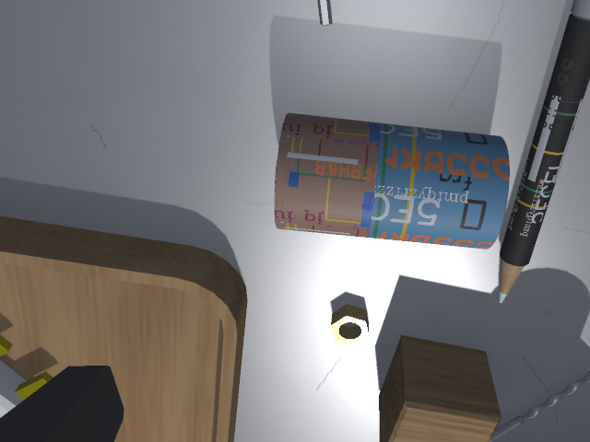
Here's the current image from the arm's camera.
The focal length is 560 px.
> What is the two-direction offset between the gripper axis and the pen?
The alignment correction needed for the pen in the gripper frame is 5.0 centimeters to the right and 2.2 centimeters up.
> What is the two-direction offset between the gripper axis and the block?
The alignment correction needed for the block in the gripper frame is 2.0 centimeters to the right and 6.7 centimeters down.
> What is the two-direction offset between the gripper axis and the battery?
The alignment correction needed for the battery in the gripper frame is 0.3 centimeters to the right and 1.6 centimeters up.
